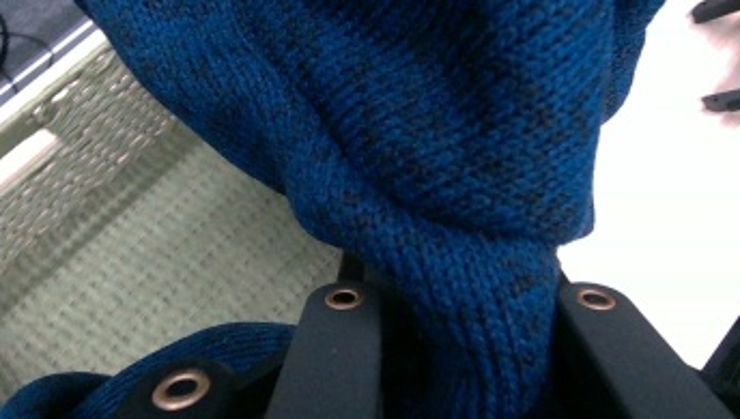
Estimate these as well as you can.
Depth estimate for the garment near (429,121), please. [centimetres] Somewhere near 6.7 cm.
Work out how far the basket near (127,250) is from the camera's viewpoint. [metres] Close to 0.403 m.
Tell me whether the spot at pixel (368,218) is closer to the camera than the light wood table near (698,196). yep
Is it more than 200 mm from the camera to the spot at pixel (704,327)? yep
